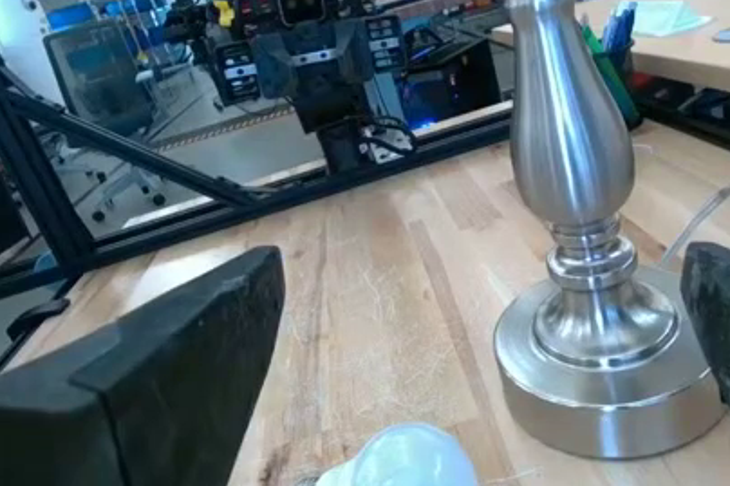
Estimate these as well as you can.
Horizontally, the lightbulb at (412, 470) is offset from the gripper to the left.
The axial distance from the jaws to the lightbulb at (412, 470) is 8.5cm.
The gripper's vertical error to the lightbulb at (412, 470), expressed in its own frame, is 13.7cm down.
